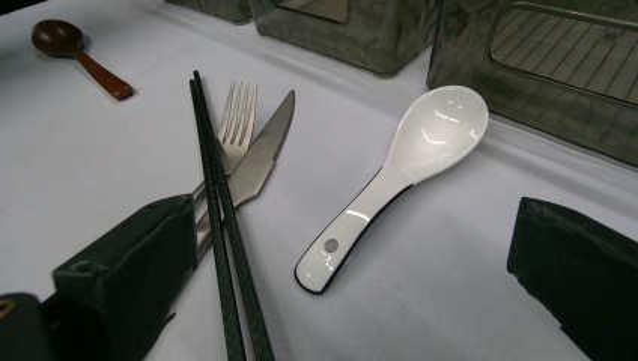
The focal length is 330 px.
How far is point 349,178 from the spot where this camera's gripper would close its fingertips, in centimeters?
6.4

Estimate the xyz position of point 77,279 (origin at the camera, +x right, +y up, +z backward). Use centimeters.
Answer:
(-3.9, -1.6, -5.2)

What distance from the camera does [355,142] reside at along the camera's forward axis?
19.3 centimetres

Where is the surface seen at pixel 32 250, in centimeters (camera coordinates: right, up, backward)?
(-14.8, -3.6, -16.8)

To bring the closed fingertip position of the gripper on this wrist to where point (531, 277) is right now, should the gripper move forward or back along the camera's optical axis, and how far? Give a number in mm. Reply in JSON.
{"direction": "back", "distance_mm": 33}

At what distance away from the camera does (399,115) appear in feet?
0.67

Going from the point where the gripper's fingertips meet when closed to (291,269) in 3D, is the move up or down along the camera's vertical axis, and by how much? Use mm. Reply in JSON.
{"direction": "down", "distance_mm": 33}

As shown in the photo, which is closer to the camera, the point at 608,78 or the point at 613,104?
the point at 613,104

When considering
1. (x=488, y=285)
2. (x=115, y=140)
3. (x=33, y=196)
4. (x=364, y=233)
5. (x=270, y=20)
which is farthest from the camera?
(x=270, y=20)

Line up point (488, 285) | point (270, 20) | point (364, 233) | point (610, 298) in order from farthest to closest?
1. point (270, 20)
2. point (364, 233)
3. point (488, 285)
4. point (610, 298)

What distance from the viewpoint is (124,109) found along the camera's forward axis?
24.6 centimetres

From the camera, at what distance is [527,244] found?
3.16 inches

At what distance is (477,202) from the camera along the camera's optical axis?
156 mm

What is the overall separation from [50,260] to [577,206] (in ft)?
0.83

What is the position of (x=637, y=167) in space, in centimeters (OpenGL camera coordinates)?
(15.4, 0.6, -15.8)

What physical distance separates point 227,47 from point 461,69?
201mm

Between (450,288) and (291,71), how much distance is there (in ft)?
0.63

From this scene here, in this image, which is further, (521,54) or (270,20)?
(270,20)

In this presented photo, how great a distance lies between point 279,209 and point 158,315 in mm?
101

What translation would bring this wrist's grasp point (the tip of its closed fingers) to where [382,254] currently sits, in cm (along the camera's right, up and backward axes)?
(1.9, -2.6, -3.2)

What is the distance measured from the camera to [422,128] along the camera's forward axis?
0.578 feet

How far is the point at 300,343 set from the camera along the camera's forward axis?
12.4 centimetres

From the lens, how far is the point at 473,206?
0.508 feet

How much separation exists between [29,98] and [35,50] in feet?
0.34

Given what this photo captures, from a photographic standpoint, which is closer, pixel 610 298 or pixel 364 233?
pixel 610 298

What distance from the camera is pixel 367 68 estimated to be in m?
0.23

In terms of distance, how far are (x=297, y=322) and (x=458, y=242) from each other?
0.08 metres
